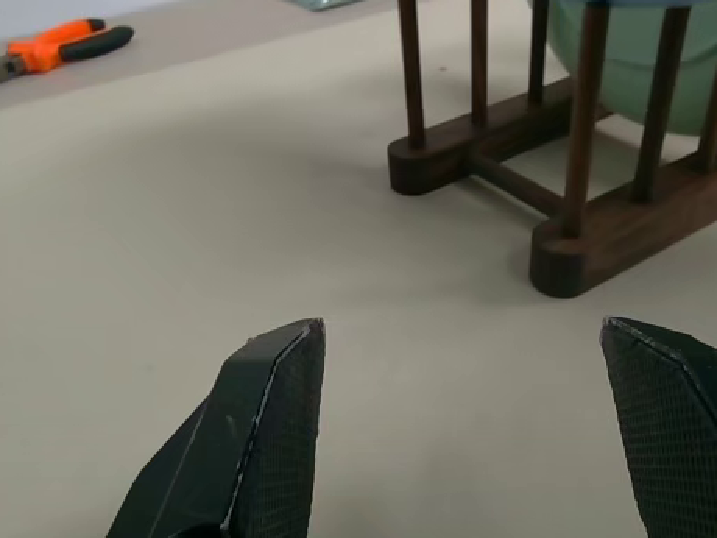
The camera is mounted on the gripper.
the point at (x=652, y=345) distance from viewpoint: 8.3 cm
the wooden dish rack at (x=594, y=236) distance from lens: 21.1 cm
